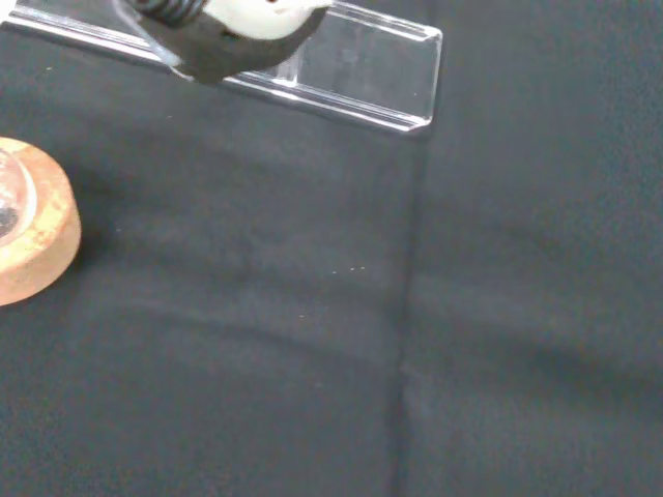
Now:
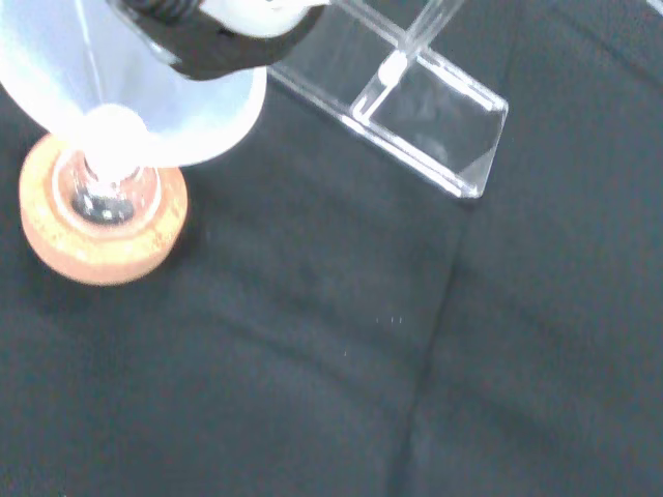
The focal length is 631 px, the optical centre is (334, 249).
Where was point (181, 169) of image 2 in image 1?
[80, 174]
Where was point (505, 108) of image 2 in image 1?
[438, 34]
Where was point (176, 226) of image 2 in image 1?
[59, 218]
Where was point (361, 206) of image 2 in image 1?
[292, 165]
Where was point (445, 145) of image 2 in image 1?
[378, 85]
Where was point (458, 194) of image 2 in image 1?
[405, 129]
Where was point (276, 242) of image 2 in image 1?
[199, 222]
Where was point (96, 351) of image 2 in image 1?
[6, 375]
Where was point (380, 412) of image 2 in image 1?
[359, 371]
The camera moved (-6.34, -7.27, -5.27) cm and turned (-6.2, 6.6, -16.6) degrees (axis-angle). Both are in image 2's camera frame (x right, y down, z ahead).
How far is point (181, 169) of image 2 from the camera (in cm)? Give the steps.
Match in image 1: (80, 174)
Lens distortion: small
Corrected for the turn = (80, 174) rotated by (6.2, -6.6, 16.6) degrees = (30, 12)
Parallax in y = 12 − 169 = -157 px
Pixels from centre = 12 − 249 = -237 px
Depth = (focal length × move down − pixels from centre × move ahead) ÷ parallax = (631 × (-7.27) − (-237) × (-5.27)) ÷ (-157) = (-4587.37 − 1248.99) ÷ (-157) = -5836.36 ÷ (-157) = 37.2 cm
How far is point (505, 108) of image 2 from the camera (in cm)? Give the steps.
Match in image 1: (438, 34)
Lens distortion: small
Corrected for the turn = (438, 34) rotated by (6.2, -6.6, 16.6) degrees = (436, -10)
Parallax in y = -10 − 108 = -118 px
Pixels from centre = -10 − 249 = -259 px
Depth = (focal length × move down − pixels from centre × move ahead) ÷ parallax = (631 × (-7.27) − (-259) × (-5.27)) ÷ (-118) = (-4587.37 − 1364.93) ÷ (-118) = -5952.3 ÷ (-118) = 50.4 cm
